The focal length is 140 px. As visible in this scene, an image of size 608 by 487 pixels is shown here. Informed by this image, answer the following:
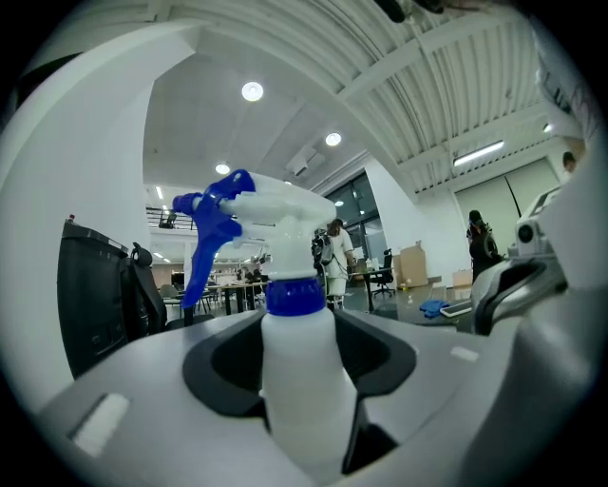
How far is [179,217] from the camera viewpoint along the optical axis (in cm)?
443.3

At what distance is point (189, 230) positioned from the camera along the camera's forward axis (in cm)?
416.3

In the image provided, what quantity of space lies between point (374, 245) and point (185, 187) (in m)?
8.25

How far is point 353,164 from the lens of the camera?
5.04 metres

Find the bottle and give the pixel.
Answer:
(299, 381)

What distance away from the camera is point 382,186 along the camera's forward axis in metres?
4.34

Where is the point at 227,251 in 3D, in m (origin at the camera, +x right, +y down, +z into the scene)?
(-3.095, 0.370, 5.395)

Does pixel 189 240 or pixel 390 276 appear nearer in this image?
pixel 390 276

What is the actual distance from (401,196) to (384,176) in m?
0.95

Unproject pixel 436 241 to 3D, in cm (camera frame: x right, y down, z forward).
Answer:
(367.4, -3.7, 315.0)

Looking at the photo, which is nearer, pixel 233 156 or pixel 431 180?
pixel 431 180

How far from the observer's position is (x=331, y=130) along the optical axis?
3.99m

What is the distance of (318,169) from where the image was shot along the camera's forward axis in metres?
5.80

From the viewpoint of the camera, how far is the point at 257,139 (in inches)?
157.43

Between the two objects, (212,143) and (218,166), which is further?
(218,166)

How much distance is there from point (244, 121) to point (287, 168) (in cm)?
244.3

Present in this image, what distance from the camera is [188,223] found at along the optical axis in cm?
459.2

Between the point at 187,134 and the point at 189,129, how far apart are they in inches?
7.66
